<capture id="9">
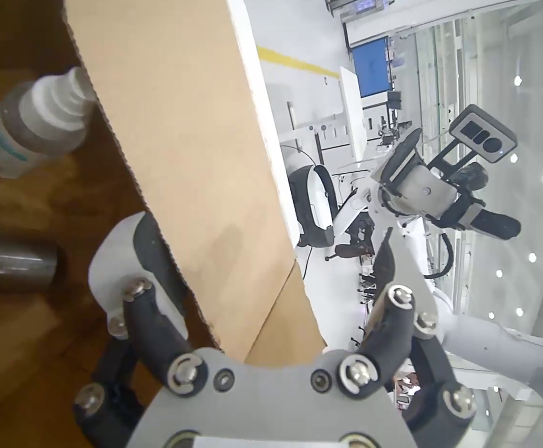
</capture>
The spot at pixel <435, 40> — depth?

Approximately 5.32 meters

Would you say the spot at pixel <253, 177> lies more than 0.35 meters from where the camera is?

No

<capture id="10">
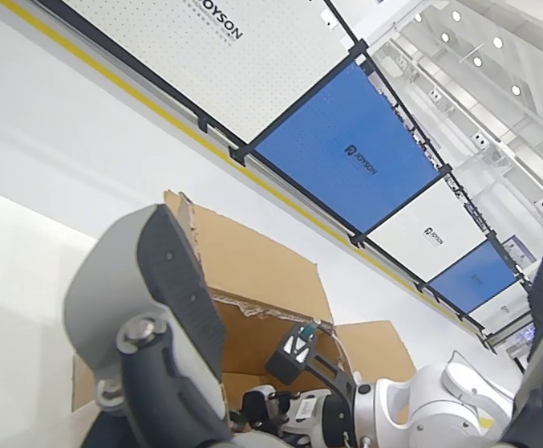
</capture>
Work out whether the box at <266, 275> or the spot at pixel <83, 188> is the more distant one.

The spot at pixel <83, 188>

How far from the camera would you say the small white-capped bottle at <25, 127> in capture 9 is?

Approximately 0.10 meters

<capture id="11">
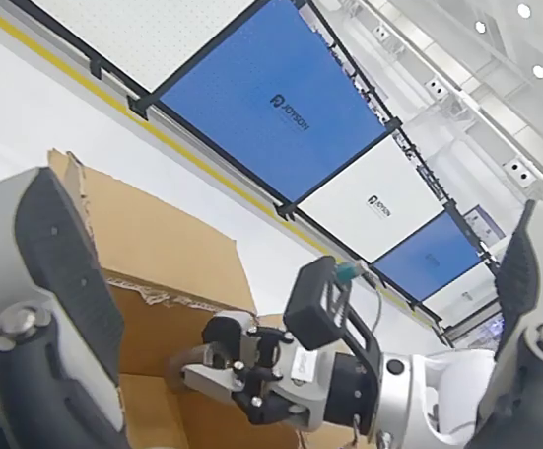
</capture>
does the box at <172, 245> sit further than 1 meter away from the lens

No

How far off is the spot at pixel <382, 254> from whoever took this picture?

Approximately 4.74 meters

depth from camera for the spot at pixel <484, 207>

Approximately 8.29 meters

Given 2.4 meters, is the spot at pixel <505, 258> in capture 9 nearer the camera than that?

No

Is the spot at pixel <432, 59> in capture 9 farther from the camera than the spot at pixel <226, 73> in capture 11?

Yes

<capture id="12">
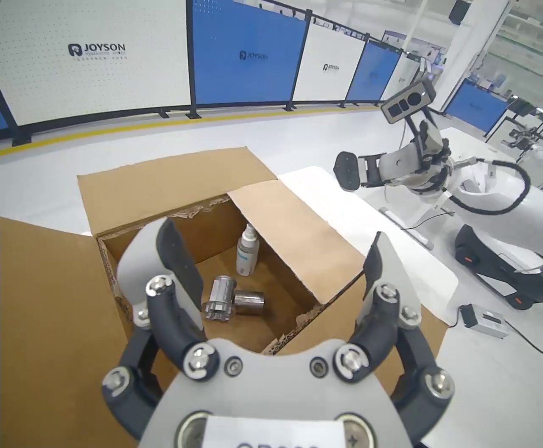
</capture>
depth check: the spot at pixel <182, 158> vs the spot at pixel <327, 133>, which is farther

The spot at pixel <327, 133>

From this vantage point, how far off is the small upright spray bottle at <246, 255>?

Approximately 0.36 meters

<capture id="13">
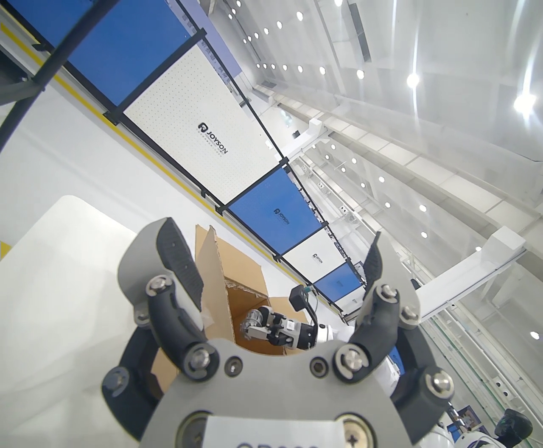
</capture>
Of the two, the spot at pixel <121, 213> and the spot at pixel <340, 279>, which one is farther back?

The spot at pixel <340, 279>

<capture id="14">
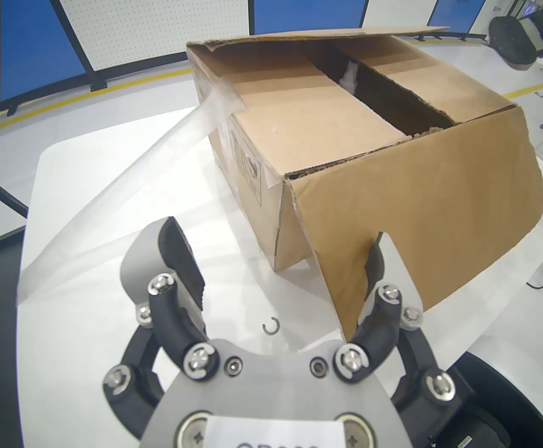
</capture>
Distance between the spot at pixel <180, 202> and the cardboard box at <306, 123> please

Approximately 0.23 meters

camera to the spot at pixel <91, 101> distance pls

Approximately 1.53 meters

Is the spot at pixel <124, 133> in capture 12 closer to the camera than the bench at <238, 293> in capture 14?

No

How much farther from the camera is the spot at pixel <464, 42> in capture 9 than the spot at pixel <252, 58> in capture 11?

2.41 meters

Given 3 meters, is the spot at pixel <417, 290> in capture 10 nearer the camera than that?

No

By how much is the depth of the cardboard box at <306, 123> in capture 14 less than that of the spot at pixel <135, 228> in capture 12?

0.11 meters

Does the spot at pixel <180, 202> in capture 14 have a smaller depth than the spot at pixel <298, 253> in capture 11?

Yes

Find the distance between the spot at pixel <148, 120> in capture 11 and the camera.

Approximately 2.71 meters

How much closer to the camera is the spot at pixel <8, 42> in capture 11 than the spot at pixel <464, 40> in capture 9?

3.08 meters

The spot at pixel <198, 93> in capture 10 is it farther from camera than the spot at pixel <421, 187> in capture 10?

No

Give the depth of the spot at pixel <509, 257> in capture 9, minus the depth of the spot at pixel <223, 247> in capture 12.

4.37 meters

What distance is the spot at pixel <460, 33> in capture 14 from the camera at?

Approximately 3.14 meters

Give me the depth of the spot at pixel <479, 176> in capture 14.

Approximately 0.14 meters

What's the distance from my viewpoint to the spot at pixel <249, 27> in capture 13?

Approximately 8.65 meters

